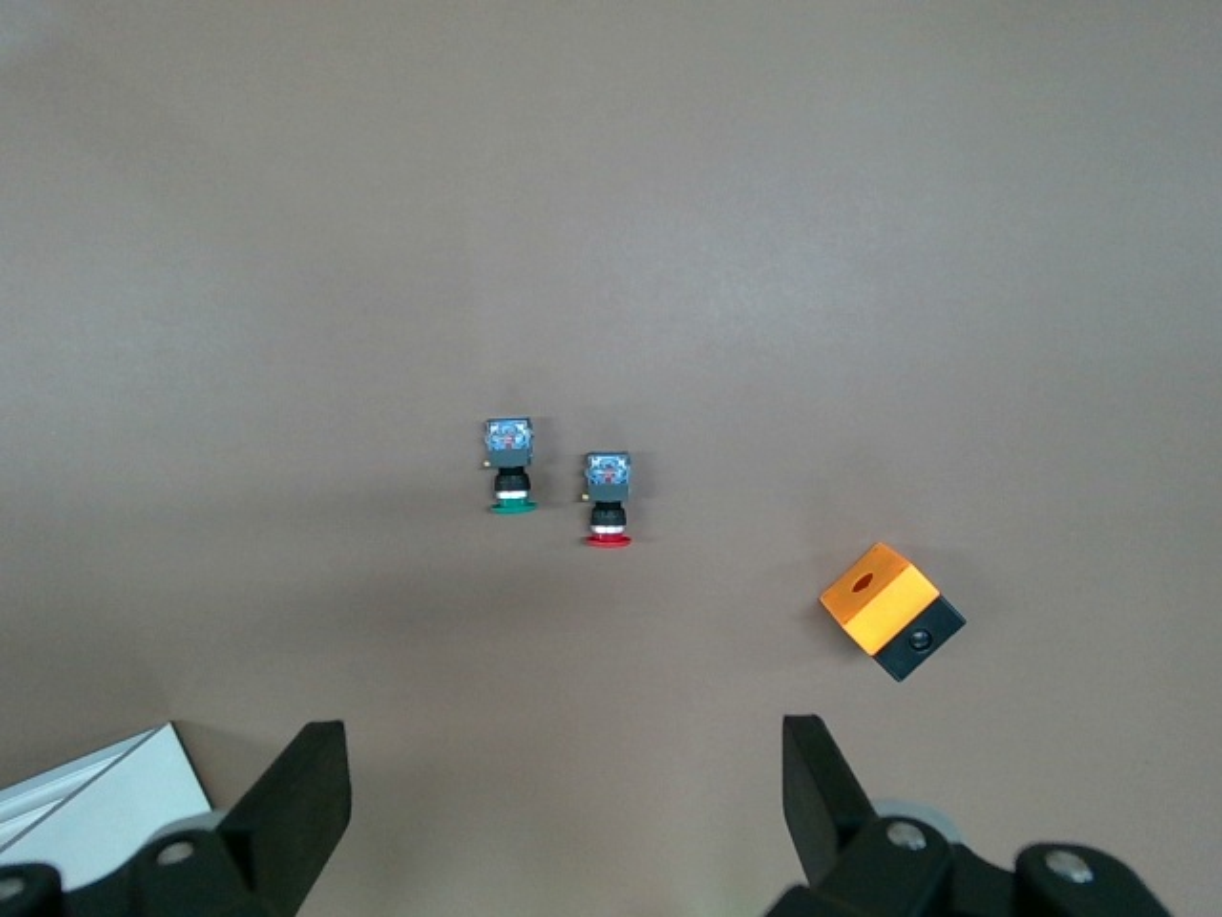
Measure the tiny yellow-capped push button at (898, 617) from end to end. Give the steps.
Physical size ≈ 8.8 cm
Endpoints: (852, 568), (930, 652)
Apparent size = sqrt((930 - 852)^2 + (652 - 568)^2) = 115 px
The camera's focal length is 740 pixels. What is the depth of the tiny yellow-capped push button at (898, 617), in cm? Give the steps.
Depth = focal length * physical size / apparent size = 740 * 8.8 / 115 = 56.6 cm
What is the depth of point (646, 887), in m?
0.681
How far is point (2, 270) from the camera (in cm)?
61.9
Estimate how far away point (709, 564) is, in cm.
63.7
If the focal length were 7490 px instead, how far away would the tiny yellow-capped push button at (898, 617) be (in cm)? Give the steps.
Depth = focal length * physical size / apparent size = 7490 * 8.8 / 115 = 573.1 cm
